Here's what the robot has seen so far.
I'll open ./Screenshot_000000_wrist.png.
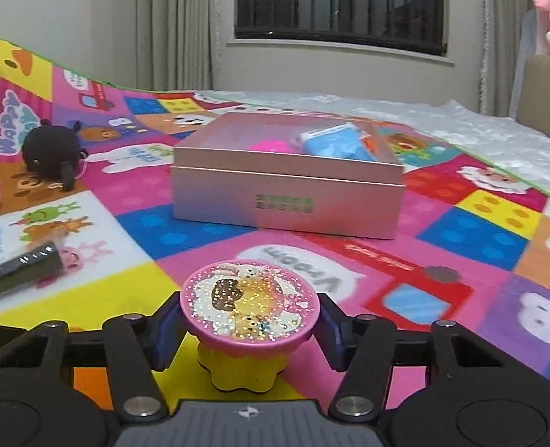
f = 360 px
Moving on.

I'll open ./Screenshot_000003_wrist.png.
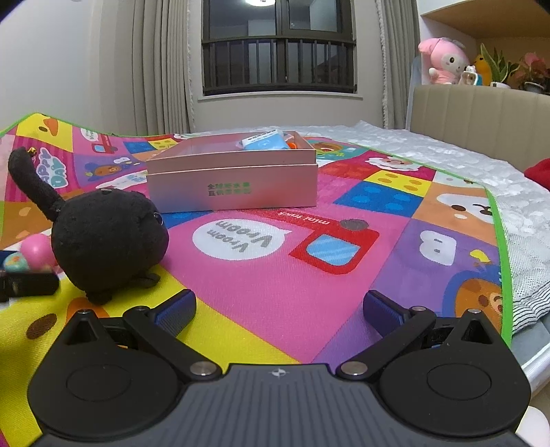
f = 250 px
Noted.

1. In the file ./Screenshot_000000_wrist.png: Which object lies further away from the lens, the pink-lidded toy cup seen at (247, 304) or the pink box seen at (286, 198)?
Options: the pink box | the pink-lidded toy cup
the pink box
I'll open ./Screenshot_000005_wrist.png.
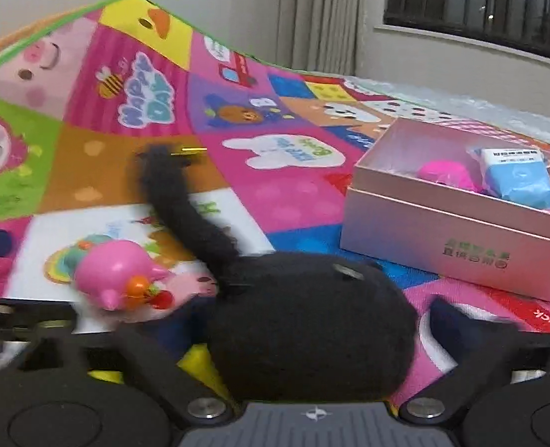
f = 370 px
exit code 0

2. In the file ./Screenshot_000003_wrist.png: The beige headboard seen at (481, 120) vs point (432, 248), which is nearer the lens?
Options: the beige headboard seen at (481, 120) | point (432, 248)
point (432, 248)
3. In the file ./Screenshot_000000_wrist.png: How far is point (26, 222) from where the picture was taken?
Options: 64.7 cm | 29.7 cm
29.7 cm
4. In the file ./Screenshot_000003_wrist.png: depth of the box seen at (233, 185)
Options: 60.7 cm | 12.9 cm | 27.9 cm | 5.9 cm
27.9 cm
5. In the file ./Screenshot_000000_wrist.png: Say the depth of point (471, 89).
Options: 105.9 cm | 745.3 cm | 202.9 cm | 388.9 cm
202.9 cm
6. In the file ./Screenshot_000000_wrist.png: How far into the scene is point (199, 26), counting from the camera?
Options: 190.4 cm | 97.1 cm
190.4 cm
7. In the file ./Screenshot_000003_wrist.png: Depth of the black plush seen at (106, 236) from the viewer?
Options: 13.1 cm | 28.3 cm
13.1 cm
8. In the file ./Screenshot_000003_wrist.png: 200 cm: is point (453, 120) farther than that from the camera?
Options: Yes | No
No
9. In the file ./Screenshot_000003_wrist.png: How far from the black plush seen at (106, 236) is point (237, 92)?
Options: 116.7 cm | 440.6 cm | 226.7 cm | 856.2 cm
226.7 cm
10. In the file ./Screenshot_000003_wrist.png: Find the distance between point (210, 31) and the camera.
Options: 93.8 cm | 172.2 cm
172.2 cm
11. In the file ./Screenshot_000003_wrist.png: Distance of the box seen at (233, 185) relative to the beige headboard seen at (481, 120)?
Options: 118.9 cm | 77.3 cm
118.9 cm
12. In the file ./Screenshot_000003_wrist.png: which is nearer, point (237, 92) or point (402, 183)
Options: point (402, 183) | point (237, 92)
point (402, 183)
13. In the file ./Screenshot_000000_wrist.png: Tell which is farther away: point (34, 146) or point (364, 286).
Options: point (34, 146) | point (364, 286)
point (34, 146)
